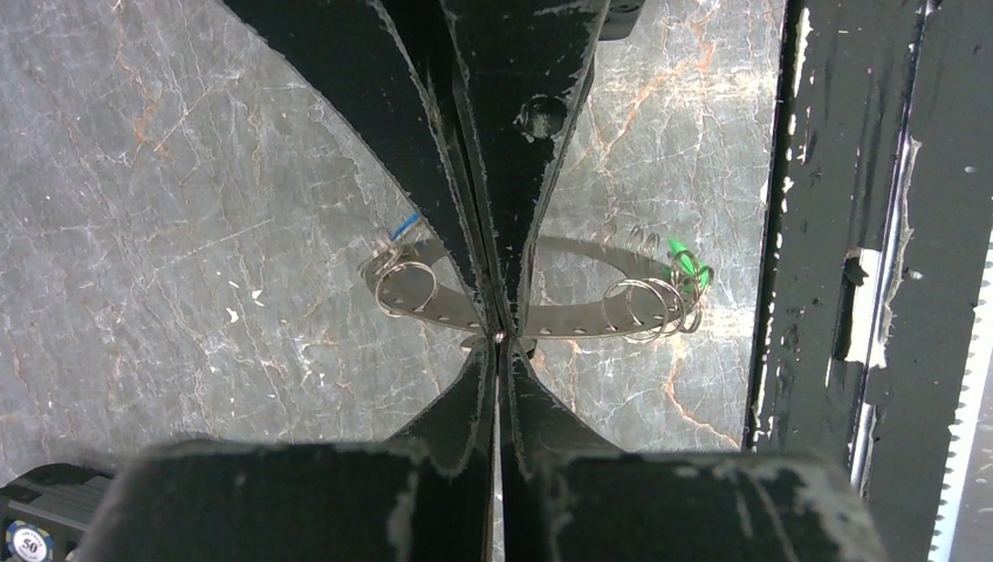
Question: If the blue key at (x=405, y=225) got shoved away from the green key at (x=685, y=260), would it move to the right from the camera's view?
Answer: no

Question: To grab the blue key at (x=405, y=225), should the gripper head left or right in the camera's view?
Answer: left

